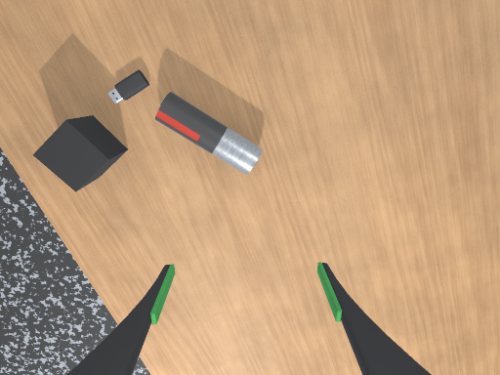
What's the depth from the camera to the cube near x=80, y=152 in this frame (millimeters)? Roughly 168 millimeters.
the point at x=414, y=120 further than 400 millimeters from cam No.
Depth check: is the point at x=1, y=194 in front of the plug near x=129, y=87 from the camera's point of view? No.
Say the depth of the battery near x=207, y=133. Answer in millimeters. Roughly 178 millimeters.
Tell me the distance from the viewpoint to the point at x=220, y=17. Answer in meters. Roughly 0.176 meters.
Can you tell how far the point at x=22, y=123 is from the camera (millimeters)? Roughly 192 millimeters.
